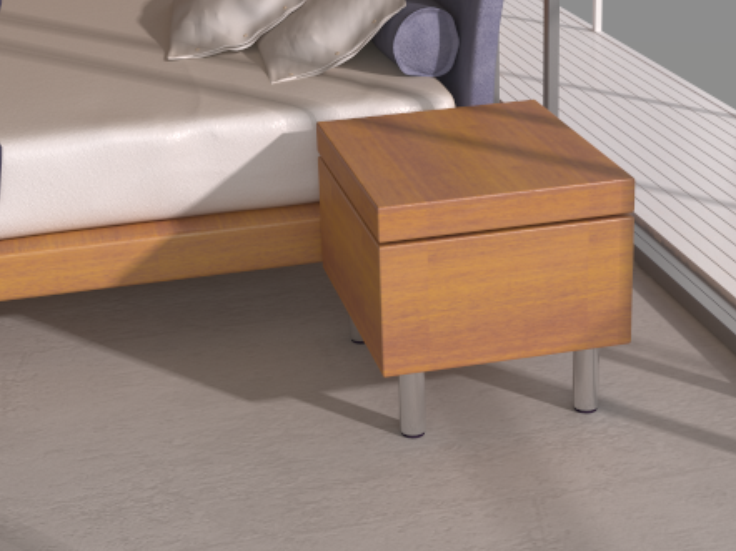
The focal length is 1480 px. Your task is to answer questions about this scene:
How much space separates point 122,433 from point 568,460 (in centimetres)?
99

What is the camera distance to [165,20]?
4.61m

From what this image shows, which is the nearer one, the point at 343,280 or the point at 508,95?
the point at 343,280

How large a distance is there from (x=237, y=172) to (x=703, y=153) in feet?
5.83

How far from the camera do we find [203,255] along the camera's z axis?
3.67 metres

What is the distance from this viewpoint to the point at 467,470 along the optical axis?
10.4 feet

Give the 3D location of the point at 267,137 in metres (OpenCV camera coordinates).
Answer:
(-0.25, -0.34, 3.66)

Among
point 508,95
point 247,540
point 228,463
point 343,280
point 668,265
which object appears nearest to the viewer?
point 247,540

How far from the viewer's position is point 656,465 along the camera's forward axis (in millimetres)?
3152

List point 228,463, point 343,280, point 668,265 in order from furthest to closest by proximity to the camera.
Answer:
point 668,265 > point 343,280 > point 228,463

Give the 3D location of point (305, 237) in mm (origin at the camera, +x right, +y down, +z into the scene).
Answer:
(-158, -97, 3718)

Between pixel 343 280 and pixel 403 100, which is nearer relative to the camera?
pixel 343 280

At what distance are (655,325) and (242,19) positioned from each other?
1461 millimetres

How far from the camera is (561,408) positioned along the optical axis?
11.1 ft

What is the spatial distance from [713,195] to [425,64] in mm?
1062

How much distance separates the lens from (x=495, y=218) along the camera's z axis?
122 inches

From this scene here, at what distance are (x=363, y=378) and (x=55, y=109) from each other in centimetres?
105

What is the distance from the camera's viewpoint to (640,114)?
17.0ft

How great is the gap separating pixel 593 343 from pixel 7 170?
1.45m

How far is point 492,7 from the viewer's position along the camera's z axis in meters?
3.76

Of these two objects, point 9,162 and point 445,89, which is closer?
point 9,162

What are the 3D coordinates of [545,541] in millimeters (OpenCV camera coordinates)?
(341, 512, 2905)

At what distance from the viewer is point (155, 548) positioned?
2921 mm
